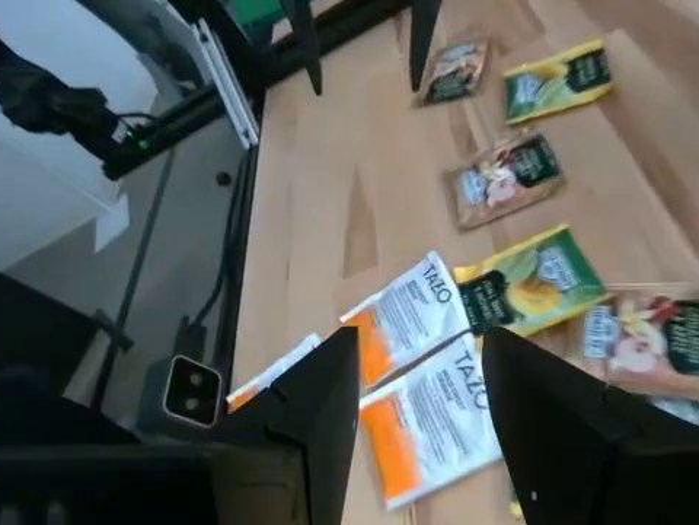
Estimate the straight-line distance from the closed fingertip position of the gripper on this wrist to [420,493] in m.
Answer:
0.168

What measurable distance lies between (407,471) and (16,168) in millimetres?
3085

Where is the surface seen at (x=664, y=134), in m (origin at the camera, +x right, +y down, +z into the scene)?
(0.197, -0.079, 0.278)

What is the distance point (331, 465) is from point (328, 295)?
287 mm

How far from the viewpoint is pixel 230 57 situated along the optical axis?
1.913 ft

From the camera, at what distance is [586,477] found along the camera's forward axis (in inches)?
2.39

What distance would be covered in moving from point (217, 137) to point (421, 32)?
2.749 meters

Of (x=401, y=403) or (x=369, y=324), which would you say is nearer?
(x=401, y=403)

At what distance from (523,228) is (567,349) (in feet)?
0.297

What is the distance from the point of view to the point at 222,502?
1.43 inches

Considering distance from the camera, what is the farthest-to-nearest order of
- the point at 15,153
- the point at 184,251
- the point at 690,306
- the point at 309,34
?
the point at 15,153
the point at 184,251
the point at 309,34
the point at 690,306

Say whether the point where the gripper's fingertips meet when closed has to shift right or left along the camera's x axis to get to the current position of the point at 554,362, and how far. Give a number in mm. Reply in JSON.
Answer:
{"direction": "right", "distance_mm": 18}

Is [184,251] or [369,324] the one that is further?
[184,251]

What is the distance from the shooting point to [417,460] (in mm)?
250

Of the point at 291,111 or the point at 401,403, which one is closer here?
the point at 401,403

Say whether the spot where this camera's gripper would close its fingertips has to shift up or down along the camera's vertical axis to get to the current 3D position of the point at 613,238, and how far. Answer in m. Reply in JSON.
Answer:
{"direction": "up", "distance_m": 0.033}

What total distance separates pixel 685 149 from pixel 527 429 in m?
0.271

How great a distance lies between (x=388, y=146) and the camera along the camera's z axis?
16.56 inches

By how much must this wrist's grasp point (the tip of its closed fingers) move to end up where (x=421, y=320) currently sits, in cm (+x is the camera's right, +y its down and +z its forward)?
(2.8, 1.8, 18.7)

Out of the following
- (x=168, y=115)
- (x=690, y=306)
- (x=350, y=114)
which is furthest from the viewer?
(x=168, y=115)

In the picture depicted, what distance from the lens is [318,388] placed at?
7.3cm

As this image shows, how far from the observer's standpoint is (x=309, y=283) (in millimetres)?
379

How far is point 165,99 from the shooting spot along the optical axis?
2071 millimetres

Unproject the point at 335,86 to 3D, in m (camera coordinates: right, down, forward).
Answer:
(-0.015, -0.198, 0.532)

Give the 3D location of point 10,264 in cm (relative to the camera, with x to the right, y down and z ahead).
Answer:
(-214.9, 1.4, 312.4)

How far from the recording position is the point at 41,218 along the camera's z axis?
9.543ft

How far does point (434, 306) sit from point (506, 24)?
0.297m
